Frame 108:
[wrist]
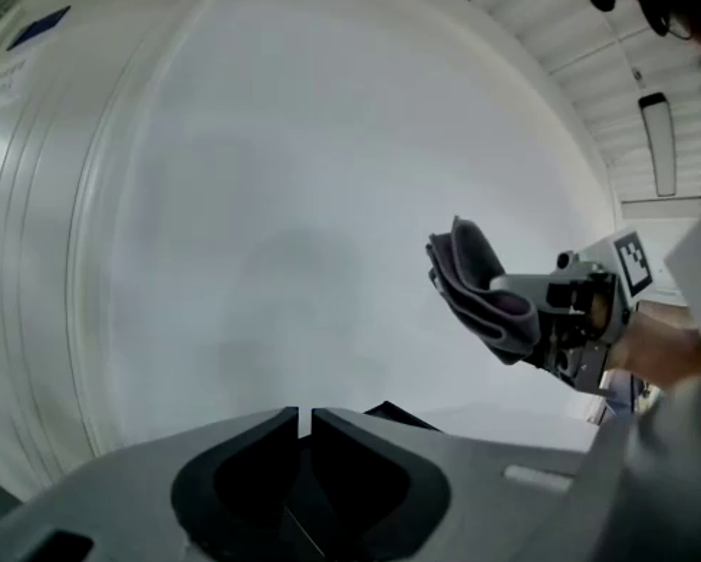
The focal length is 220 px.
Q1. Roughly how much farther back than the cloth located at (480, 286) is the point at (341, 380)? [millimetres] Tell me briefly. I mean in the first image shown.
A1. Around 215 millimeters deeper.

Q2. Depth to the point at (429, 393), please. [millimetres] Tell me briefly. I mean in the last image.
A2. 476 millimeters from the camera.

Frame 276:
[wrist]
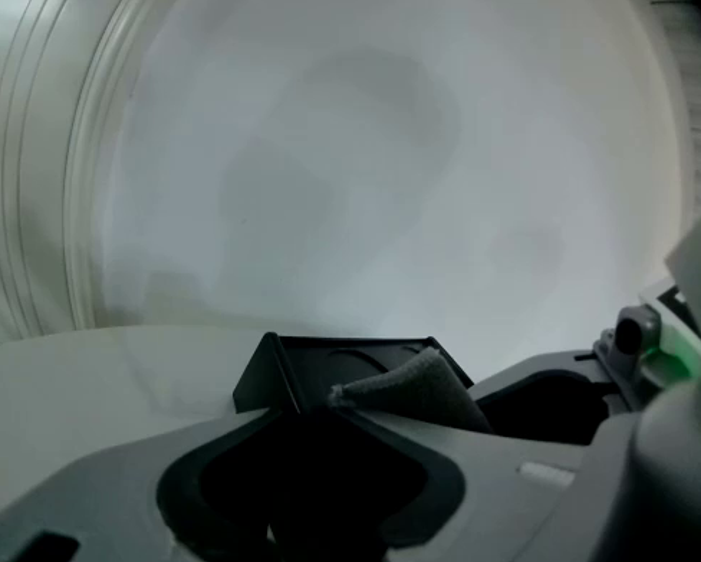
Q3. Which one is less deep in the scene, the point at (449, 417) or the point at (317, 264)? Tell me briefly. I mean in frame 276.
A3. The nearer one is the point at (449, 417).

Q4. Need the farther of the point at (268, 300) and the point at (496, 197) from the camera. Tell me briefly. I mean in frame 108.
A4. The point at (496, 197) sits farther back.

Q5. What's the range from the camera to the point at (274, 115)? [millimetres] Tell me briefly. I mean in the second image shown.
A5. Roughly 199 millimeters from the viewpoint.

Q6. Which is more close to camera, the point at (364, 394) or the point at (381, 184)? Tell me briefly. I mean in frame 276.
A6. The point at (364, 394) is in front.

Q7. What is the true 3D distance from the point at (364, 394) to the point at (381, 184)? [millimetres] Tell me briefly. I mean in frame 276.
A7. roughly 238 millimeters

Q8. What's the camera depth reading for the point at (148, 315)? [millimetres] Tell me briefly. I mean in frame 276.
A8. Looks like 256 millimeters.

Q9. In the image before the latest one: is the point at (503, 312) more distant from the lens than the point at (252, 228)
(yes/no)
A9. no

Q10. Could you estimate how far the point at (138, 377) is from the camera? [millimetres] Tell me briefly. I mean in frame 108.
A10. The camera is 236 millimeters from the point at (138, 377).

